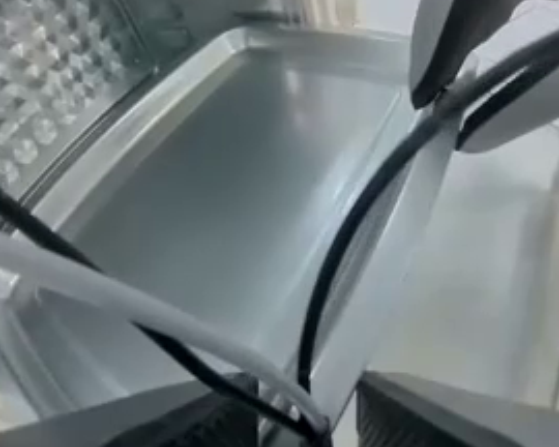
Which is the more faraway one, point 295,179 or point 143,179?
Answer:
point 143,179
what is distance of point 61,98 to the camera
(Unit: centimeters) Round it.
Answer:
30
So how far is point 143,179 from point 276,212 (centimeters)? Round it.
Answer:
11
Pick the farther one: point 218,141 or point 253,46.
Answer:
point 253,46
